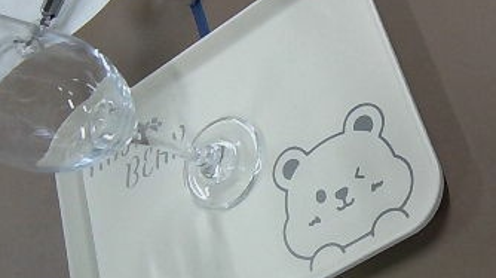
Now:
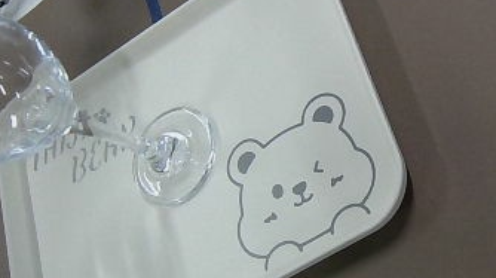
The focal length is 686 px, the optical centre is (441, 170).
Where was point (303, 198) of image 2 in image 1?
[345, 202]
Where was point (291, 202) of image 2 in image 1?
[334, 207]
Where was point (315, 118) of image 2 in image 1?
[356, 127]
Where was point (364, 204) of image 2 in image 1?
[403, 208]
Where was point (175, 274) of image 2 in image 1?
[225, 274]
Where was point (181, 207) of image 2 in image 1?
[230, 211]
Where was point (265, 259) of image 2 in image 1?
[309, 260]
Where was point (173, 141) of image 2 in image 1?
[221, 149]
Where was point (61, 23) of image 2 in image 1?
[113, 36]
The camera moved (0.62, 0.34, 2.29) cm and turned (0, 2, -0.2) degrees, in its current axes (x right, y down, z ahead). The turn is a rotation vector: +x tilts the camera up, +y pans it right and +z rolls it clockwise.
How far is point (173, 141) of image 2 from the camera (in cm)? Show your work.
Match in image 1: (221, 149)
Lens distortion: small
Corrected for the turn = (221, 149) rotated by (0, -2, 0.2) degrees = (194, 148)
Shift in x = 194 - 173 = 21 px
Pixels from centre = 194 - 441 = -247 px
Depth = (focal length × move right - pixels from centre × move ahead) / shift = (686 × 0.62 - (-247) × 2.29) / 21 = (425.32 - (-565.63)) / 21 = 990.95 / 21 = 47.2 cm
